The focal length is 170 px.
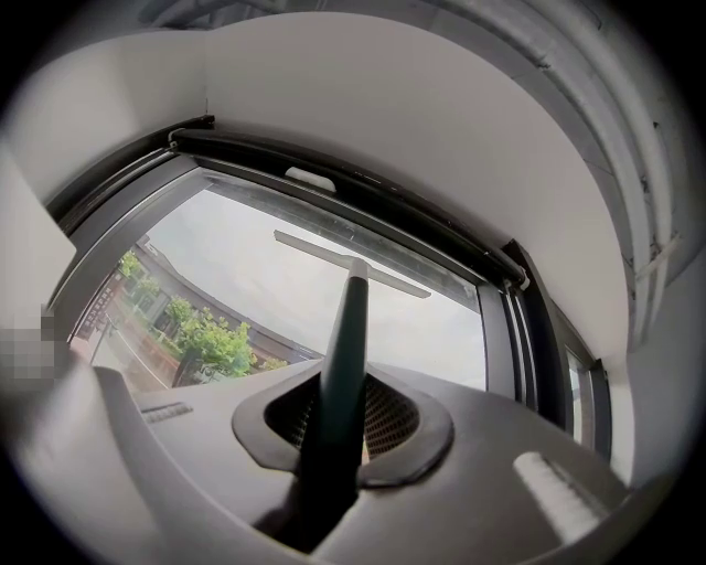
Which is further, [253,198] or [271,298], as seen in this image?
[253,198]

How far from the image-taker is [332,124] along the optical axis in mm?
263

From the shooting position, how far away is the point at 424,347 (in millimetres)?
235

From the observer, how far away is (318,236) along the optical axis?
0.950 ft

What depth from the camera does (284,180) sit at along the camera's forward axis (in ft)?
0.726

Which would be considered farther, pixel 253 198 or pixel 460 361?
pixel 253 198

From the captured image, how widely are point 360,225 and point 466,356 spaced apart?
314 millimetres

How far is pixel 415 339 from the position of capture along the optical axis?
237mm

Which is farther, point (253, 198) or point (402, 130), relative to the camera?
point (253, 198)

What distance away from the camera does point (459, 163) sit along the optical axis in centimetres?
24.8

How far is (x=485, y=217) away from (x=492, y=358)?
29.5 cm

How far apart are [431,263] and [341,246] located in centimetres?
19.1

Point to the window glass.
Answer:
(255, 299)

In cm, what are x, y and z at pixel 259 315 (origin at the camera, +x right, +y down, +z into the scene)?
(-12.8, 5.3, 21.7)

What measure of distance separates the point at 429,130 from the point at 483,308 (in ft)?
1.196

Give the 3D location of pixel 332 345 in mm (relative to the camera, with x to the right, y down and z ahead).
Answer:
(-11, 42, 97)

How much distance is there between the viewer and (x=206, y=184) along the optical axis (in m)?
0.286

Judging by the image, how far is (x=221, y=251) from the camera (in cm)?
23.9
